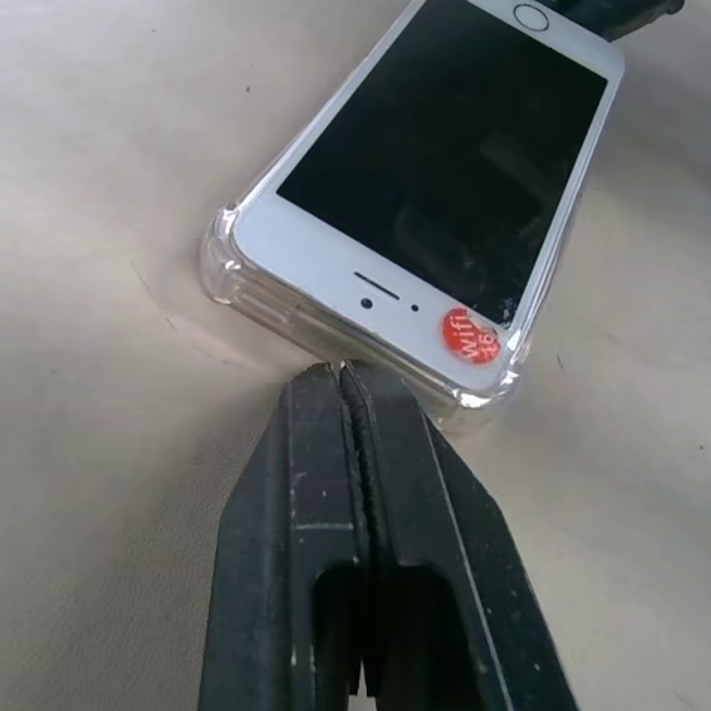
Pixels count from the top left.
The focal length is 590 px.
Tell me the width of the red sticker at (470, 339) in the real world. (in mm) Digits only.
11
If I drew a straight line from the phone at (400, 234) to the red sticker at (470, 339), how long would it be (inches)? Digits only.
0.9
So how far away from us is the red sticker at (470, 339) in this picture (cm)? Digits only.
10.3
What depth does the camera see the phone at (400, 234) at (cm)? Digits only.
11.1
